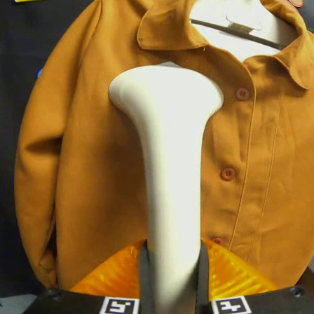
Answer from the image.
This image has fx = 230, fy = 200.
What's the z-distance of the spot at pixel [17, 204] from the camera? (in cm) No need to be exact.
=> about 24 cm
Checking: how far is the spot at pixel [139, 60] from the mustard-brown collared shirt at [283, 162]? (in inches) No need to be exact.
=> about 8 in
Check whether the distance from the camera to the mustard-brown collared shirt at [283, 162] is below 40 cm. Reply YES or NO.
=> YES
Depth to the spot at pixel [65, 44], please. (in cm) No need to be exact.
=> about 23 cm
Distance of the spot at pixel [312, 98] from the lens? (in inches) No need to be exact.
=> about 9 in
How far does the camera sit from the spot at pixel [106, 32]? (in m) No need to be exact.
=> about 0.22 m
